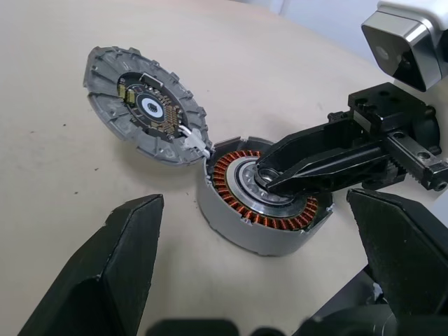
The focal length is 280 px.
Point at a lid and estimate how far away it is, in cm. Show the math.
Location: (141, 101)
Edges: (87, 65), (209, 148)
Apparent size = sqrt((209 - 87)**2 + (148 - 65)**2) = 148 px
Real size ~ 8.2 cm
Depth = focal length * real size / apparent size = 280 * 8.2 / 148 = 15.5 cm
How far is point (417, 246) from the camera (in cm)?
6.8
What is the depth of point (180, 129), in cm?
17.5
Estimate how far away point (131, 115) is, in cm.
14.9
